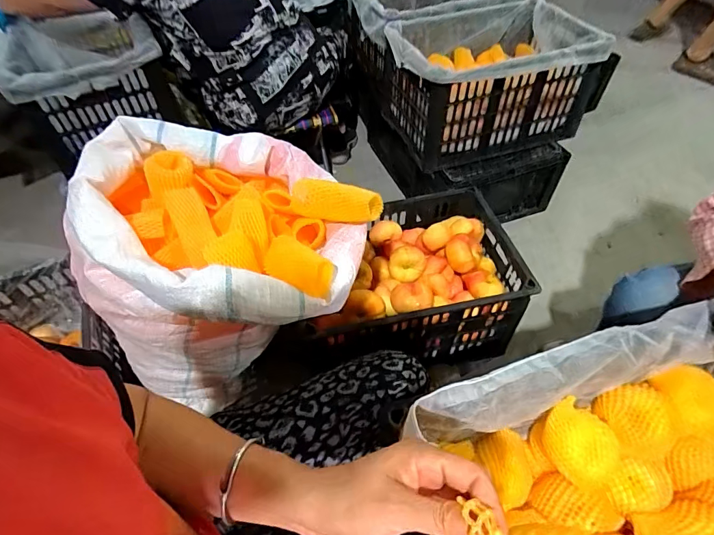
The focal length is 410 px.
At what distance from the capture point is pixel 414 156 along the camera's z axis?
4.062 feet

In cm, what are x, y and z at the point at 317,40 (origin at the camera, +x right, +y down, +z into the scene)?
(-11.2, -64.2, 114.2)

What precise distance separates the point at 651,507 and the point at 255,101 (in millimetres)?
1150

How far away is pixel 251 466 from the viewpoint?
0.30 m

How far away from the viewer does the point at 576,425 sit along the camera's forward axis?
572 mm

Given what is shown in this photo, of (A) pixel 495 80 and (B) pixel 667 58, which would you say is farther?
(B) pixel 667 58

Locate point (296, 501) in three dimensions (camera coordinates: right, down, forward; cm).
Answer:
(-3.9, 15.1, 26.7)

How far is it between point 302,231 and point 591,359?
426 millimetres

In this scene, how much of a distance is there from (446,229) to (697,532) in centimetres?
67.0

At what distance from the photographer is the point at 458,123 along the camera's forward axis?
1117 millimetres

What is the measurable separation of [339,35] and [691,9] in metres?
1.88

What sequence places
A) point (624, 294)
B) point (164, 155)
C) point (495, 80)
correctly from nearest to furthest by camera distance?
point (164, 155) → point (624, 294) → point (495, 80)

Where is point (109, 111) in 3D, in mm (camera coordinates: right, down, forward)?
(-626, -394, 995)

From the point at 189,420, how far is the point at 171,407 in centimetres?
2.6

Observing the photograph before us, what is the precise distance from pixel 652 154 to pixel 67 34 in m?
2.09

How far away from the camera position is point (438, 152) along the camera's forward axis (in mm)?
1194

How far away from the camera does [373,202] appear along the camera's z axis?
58.3cm

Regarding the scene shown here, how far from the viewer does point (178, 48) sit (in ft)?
3.51

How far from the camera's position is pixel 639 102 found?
1.78 meters

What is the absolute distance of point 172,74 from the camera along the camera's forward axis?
139.3cm

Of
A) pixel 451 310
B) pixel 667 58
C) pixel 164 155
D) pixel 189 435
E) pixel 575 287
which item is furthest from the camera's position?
pixel 667 58

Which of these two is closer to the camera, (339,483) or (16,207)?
(339,483)

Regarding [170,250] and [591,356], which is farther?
[170,250]
